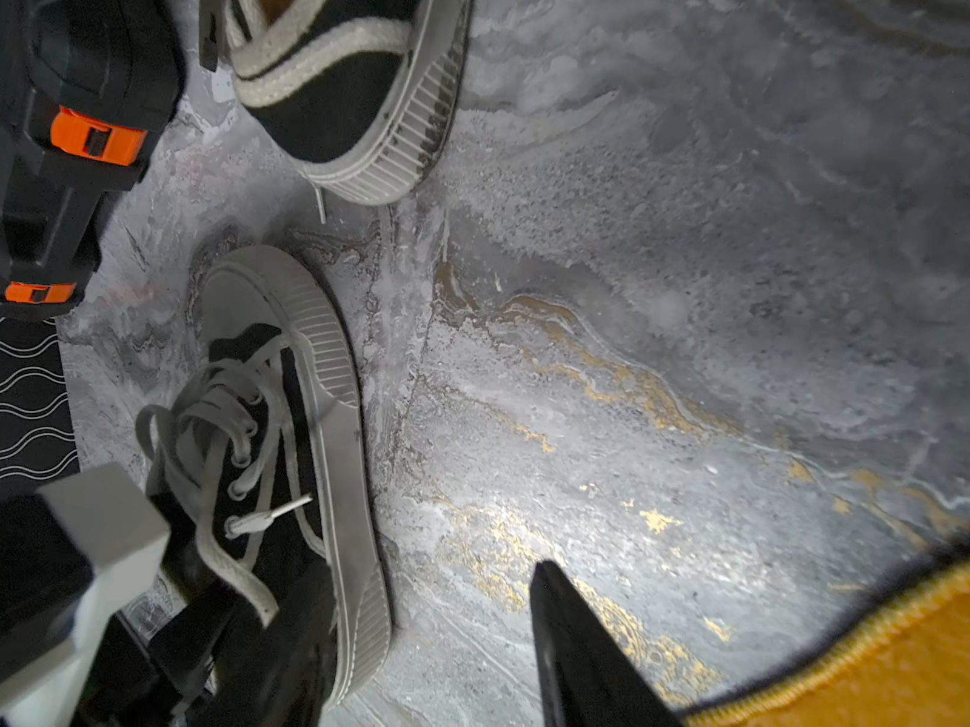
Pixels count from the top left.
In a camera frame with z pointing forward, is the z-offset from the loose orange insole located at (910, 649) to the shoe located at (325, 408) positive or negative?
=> Positive
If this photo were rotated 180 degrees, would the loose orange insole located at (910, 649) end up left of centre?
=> Yes
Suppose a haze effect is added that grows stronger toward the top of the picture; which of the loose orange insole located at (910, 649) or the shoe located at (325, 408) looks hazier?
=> The shoe
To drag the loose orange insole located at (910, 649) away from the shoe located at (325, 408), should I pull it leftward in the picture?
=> No
